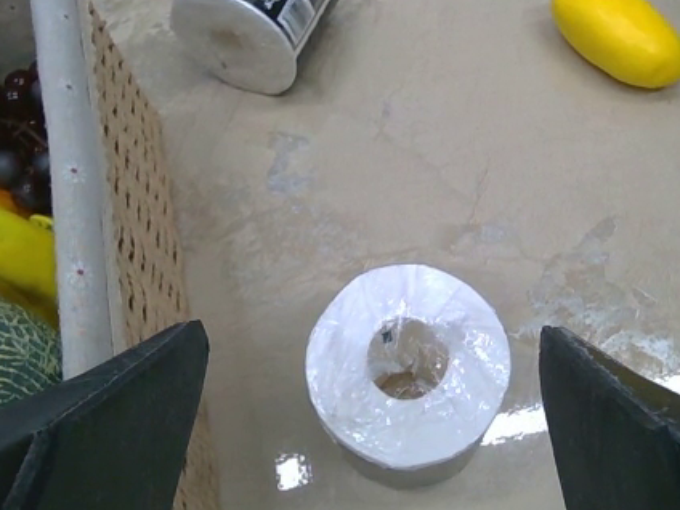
For the yellow fruit seen at (613, 28), the stationary target, which direction must the roll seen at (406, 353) be moved horizontally in the image?
Right

Considering only the vertical axis of the image, is the yellow fruit seen at (613, 28) down or up from the roll?
Up

Which way, closer to the camera or farther from it, must the roll be carried to arrive at the yellow fruit seen at (613, 28)?
Farther

